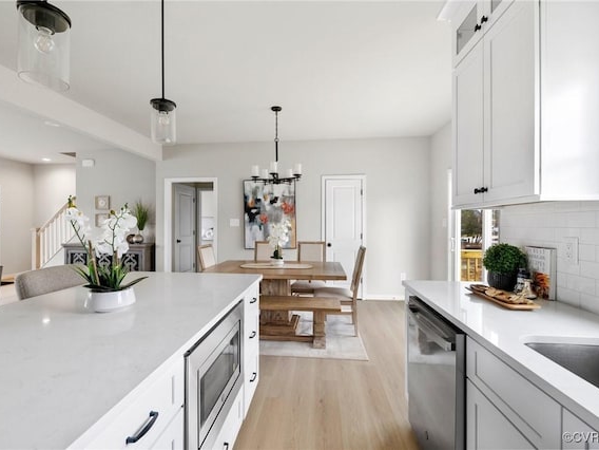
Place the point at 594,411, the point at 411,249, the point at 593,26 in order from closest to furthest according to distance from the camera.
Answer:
the point at 594,411 < the point at 593,26 < the point at 411,249

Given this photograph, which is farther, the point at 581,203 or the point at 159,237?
the point at 159,237

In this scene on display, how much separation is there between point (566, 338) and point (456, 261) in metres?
3.23

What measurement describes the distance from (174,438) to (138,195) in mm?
5537

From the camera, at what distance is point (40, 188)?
7.04 meters

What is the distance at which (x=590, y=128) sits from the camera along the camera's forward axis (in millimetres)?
1254

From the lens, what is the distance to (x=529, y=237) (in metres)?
1.79

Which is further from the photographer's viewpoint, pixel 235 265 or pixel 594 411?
pixel 235 265

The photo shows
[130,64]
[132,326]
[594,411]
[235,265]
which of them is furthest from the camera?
[235,265]

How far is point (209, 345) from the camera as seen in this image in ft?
3.76

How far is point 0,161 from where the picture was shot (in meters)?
6.30

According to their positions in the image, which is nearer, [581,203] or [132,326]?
[132,326]

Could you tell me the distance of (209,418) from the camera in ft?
3.83

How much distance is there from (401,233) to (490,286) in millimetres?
3294

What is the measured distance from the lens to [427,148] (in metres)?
4.99

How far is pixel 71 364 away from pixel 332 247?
451cm

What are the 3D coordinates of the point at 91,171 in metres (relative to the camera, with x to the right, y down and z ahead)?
(-3.89, -1.00, 5.66)

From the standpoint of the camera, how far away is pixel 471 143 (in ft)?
5.81

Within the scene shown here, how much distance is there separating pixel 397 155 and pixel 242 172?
257 centimetres

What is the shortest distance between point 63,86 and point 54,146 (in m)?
5.39

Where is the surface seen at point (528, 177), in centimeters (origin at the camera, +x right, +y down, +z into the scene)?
(94, -19, 130)

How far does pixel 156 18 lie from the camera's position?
206 centimetres

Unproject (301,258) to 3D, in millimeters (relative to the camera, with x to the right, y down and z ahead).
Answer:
(17, 462, 4303)
